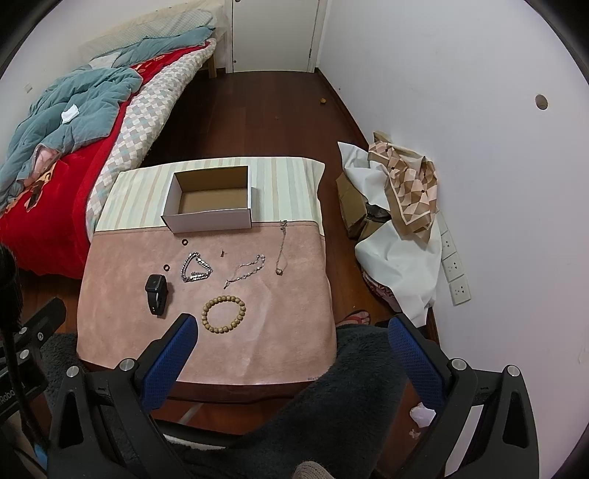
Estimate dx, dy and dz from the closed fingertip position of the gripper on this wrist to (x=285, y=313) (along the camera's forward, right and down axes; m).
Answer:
(0.277, -0.015, 0.078)

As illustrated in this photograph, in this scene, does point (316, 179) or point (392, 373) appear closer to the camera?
point (392, 373)

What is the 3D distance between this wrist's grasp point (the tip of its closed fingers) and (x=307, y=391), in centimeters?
24.1

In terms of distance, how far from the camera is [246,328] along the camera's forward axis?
385 mm

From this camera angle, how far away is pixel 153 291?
0.346 m

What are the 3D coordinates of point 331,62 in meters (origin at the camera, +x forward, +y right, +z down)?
(1.492, 0.347, -1.678)

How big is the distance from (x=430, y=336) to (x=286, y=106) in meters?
1.739

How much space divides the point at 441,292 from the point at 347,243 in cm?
47.2

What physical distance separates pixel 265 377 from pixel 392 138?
115.4 cm

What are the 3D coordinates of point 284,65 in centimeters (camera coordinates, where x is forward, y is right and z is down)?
(181.6, -9.1, -195.1)

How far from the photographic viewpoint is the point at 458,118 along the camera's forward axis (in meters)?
0.528

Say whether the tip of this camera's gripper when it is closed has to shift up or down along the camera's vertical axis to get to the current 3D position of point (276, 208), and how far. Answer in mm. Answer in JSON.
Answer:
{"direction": "up", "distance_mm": 131}

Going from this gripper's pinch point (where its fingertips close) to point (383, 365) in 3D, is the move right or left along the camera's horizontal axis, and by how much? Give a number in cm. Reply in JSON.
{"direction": "right", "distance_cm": 13.3}

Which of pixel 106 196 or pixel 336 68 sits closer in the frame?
pixel 106 196

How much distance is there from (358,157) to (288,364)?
915mm

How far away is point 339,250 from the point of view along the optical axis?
98.5 cm

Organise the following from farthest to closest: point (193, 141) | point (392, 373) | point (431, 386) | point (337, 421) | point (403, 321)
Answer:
point (193, 141)
point (392, 373)
point (337, 421)
point (403, 321)
point (431, 386)

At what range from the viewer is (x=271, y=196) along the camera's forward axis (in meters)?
0.519

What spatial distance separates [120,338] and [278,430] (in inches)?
13.74

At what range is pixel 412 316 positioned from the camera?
71.3 cm

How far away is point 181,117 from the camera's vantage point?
134.1 centimetres

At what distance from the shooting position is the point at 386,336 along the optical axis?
0.335m

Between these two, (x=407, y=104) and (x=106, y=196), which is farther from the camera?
(x=407, y=104)

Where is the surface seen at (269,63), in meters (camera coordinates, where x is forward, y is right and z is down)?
(1.771, -0.244, -1.945)

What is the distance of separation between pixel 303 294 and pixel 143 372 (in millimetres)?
376

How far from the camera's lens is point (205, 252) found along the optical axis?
0.441m

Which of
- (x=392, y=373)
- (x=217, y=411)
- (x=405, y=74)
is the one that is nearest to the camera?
(x=392, y=373)
